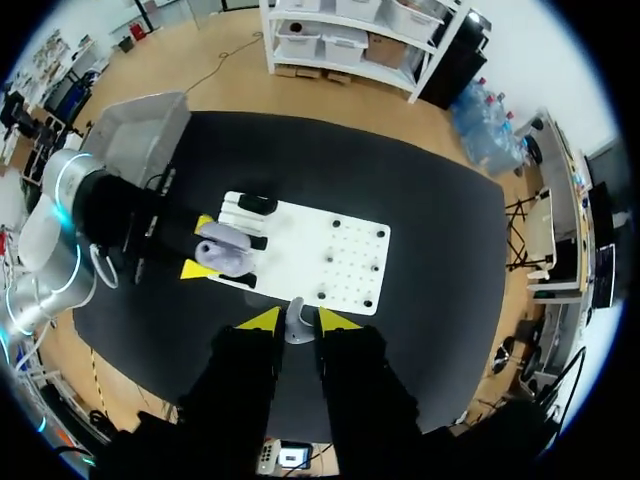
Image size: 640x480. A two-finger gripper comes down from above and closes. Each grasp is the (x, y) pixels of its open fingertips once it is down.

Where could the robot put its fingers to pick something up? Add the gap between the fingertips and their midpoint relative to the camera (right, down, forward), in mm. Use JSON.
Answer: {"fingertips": [[255, 221], [264, 195]], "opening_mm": 47, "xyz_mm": [-78, -42, 347]}

